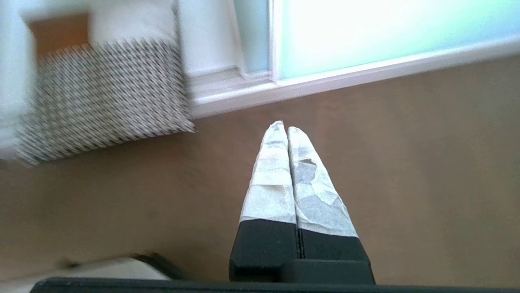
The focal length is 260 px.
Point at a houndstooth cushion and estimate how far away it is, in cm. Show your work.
Pixel: (109, 101)
Endpoints: (30, 110), (183, 79)
Span in the image = sqrt((183 - 30)**2 + (110 - 79)**2) = 156 px
Physical span ~ 36.2 cm
Depth = focal length * physical span / span in the image = 260 * 36.2 / 156 = 60.3 cm
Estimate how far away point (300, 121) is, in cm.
81.2
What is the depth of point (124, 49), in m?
0.630
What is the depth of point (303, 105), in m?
0.821
